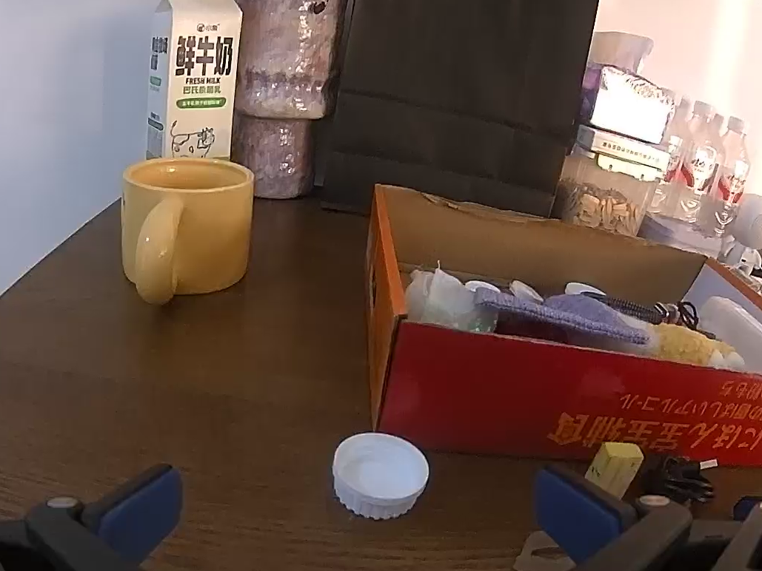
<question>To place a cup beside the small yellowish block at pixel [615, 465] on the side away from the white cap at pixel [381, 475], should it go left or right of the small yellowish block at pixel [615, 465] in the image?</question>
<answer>right</answer>
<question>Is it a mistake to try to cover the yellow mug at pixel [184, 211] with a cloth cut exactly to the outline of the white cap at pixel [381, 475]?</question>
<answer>yes</answer>
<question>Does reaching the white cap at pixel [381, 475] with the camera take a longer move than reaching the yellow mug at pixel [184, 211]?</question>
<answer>no</answer>
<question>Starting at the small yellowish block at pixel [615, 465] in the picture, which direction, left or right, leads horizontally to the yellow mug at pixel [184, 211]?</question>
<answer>left</answer>
